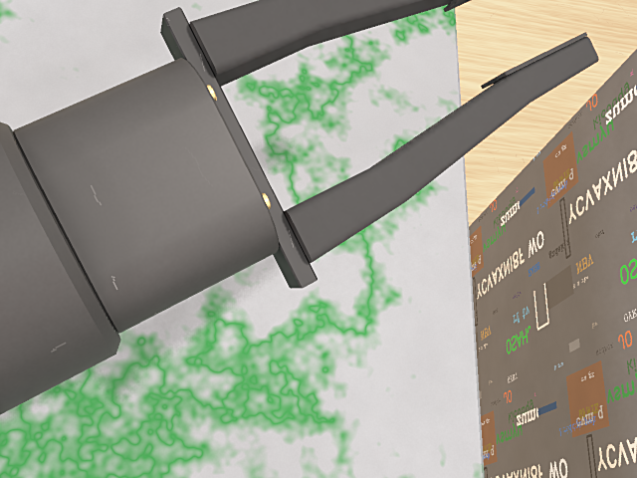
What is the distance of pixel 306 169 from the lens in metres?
0.433

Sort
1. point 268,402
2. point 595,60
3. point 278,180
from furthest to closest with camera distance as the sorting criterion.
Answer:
1. point 278,180
2. point 268,402
3. point 595,60

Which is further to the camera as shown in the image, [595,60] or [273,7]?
[595,60]

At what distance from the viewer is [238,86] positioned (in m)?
0.445

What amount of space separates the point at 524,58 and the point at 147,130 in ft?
4.451

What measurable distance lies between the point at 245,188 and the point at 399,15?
0.084 m

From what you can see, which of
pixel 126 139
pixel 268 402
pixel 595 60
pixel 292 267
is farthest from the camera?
pixel 268 402

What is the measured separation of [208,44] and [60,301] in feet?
0.278

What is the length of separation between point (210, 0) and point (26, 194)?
0.999ft

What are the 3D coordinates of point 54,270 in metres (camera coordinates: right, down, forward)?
(-0.063, 0.008, 0.189)

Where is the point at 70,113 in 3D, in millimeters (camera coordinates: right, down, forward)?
(-67, -34, 214)

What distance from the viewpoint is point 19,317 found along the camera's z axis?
0.188 metres

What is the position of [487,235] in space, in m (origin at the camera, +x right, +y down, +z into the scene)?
(0.184, -0.004, 0.858)

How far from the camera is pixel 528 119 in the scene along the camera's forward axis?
1408mm

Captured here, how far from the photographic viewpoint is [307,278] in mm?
232

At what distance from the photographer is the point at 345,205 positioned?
0.233 meters

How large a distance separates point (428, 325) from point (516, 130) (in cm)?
105.0

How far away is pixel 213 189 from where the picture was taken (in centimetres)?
21.5

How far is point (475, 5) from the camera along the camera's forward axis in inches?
58.56

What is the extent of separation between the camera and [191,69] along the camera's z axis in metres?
0.219

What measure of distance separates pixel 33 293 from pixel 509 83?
0.157m

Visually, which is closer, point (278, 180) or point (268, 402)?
point (268, 402)

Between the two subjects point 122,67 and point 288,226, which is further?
point 122,67
